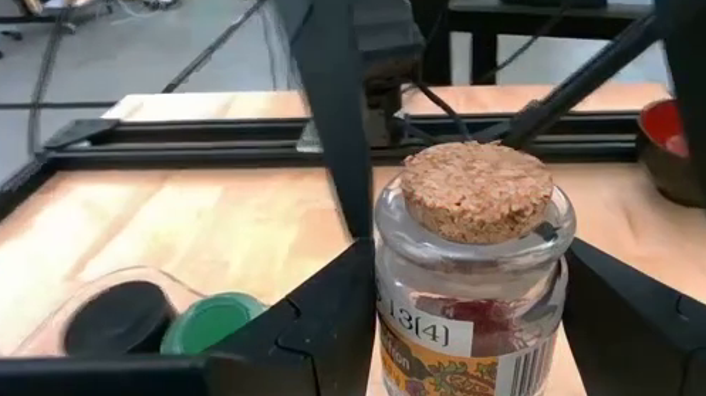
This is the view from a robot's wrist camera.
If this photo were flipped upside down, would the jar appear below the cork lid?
No.
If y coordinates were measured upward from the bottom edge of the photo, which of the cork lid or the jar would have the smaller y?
The jar.
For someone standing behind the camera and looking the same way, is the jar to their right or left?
Right.
